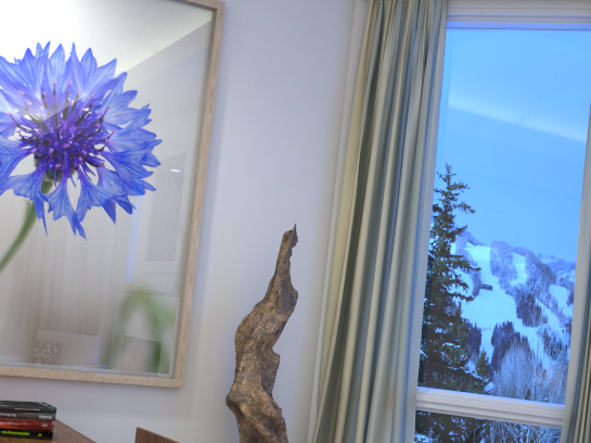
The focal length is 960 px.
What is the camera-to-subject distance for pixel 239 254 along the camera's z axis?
372 cm

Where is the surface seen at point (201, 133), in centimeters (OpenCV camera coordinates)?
(-36, -33, 366)

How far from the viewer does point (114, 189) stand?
3.49 m

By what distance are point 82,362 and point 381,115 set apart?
4.89 feet

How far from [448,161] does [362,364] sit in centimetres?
88

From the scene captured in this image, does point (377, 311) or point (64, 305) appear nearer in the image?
point (64, 305)

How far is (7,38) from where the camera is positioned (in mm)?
3340

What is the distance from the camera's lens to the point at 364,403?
12.1 feet

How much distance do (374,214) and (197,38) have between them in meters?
0.96

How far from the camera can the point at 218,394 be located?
3.65 metres

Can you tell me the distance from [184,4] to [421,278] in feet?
4.51

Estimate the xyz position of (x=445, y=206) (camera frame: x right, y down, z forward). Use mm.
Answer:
(598, -56, 3874)

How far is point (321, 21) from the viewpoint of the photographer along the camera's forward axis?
3.93m

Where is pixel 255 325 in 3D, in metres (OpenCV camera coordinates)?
(-0.15, 0.38, 3.49)

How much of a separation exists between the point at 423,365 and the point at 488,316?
32 cm

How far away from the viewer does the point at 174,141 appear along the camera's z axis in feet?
11.8

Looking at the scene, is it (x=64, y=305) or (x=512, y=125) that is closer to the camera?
(x=64, y=305)

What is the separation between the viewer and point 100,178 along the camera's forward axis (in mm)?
3467

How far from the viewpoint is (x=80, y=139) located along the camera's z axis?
344 centimetres

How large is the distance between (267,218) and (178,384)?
0.74 meters
